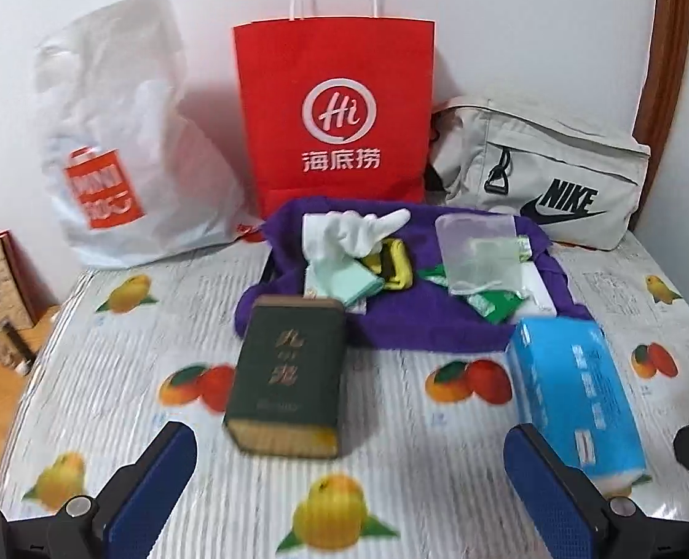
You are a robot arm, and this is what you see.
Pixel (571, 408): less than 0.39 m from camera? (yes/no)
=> Yes
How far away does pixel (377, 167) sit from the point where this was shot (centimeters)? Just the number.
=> 47.4
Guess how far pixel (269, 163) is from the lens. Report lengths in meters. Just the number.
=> 0.463
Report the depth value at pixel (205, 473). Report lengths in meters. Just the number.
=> 0.258
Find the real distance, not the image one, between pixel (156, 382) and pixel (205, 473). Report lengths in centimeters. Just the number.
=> 11.1
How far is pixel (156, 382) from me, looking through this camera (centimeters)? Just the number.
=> 32.2
